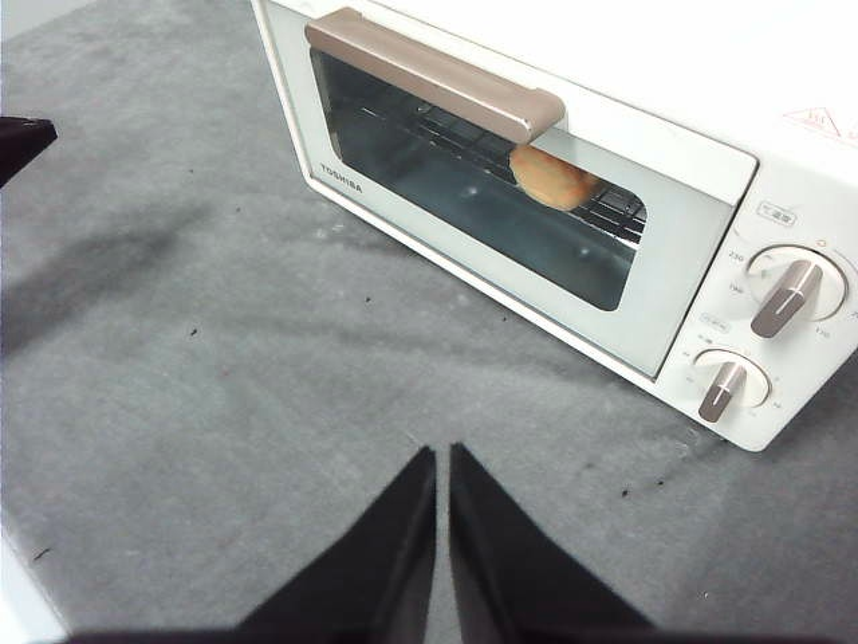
Q1. Find the depth of the handle at column 436, row 77. I need it in cm.
A1. Roughly 26.5cm

Q2. Could you tell me the width of the handle at column 436, row 77? I need it in cm.
A2. Roughly 2.4cm

Q3. What is the distance between the camera and the bread at column 553, row 179? I need it in cm.
A3. Roughly 32.4cm

